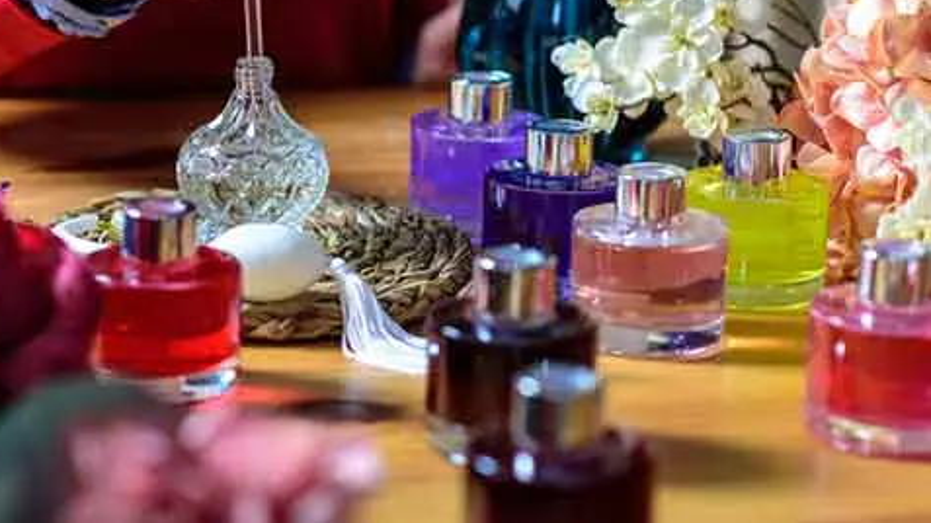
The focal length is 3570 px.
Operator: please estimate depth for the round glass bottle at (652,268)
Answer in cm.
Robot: 170.1
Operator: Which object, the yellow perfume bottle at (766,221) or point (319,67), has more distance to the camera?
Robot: point (319,67)
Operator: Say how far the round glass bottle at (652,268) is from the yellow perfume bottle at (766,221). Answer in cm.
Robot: 10.5
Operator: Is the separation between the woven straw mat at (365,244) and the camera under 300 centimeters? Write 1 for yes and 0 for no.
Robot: 1
